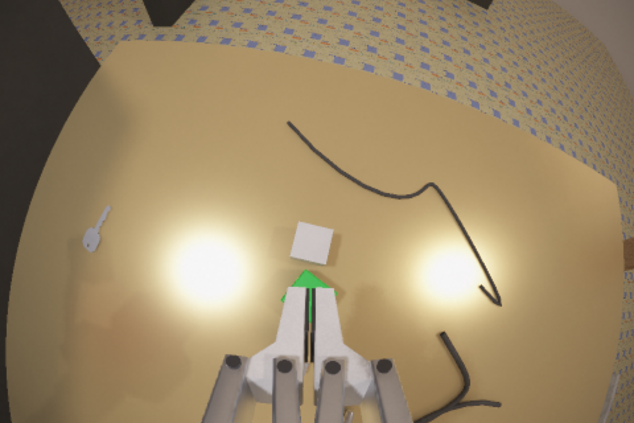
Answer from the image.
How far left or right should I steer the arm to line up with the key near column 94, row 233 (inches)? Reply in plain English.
Looks like 9.2in to the left.
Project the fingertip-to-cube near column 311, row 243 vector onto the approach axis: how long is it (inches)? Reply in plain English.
Still 3.9in.
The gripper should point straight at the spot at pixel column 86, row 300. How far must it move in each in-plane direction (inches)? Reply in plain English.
Move 9.5in to the left and 4.0in down.
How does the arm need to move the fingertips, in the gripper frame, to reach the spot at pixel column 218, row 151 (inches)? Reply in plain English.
I'd say 3.8in to the left, 0.5in up and 7.1in forward.
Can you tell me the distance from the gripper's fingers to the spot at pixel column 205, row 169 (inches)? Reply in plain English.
About 7.8in.
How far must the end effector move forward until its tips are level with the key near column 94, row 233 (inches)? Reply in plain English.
That'd be 4.1in.
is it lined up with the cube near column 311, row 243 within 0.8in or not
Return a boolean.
False
